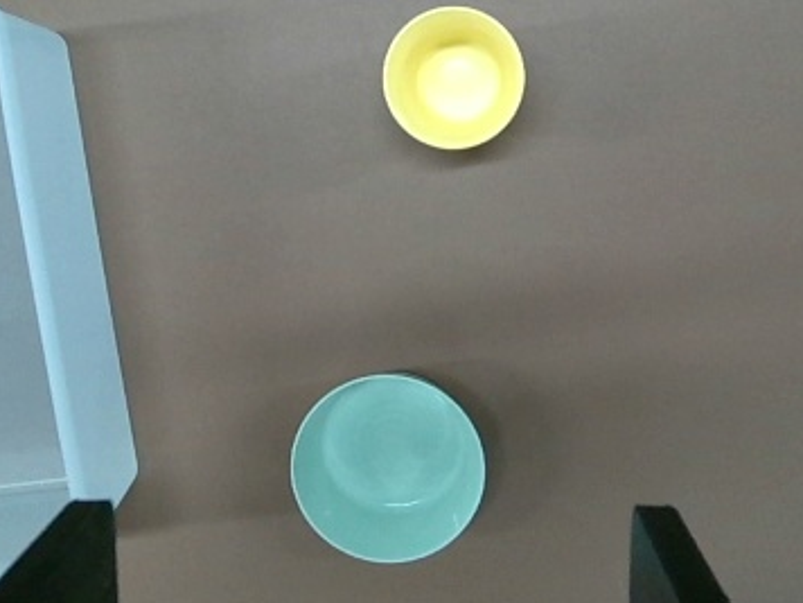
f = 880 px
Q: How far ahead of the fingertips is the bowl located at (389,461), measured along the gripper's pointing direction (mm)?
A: 402
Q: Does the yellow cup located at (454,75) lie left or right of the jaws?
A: right
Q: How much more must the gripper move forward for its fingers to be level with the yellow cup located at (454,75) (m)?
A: 0.375
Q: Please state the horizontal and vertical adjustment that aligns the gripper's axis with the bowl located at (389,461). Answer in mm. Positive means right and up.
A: -20, -155
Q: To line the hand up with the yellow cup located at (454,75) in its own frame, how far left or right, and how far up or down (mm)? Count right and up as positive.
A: 22, 98
